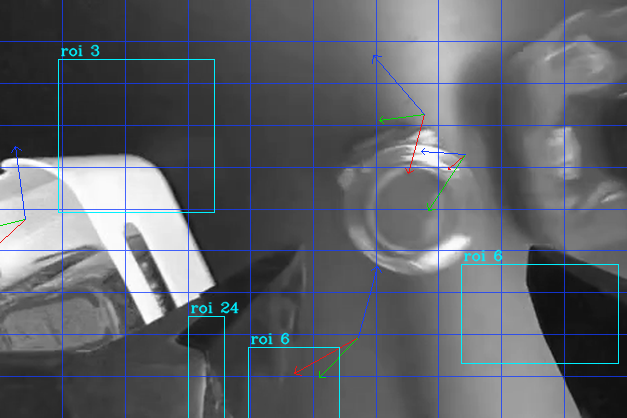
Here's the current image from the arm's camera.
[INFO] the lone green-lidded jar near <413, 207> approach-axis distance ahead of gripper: 0.9 inches
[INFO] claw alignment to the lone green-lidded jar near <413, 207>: left: 0.0 inches / up: 0.2 inches
